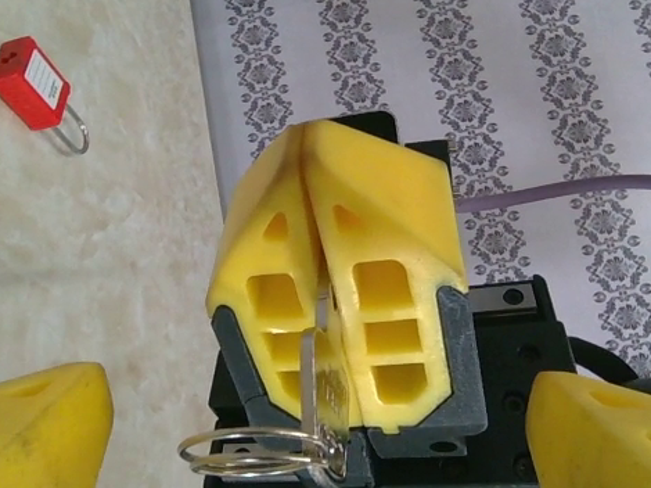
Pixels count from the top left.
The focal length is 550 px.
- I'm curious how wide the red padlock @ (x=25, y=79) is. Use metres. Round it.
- 0.04 m
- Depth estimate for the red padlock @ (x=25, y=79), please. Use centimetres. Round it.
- 33 cm
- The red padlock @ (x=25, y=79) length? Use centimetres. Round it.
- 9 cm
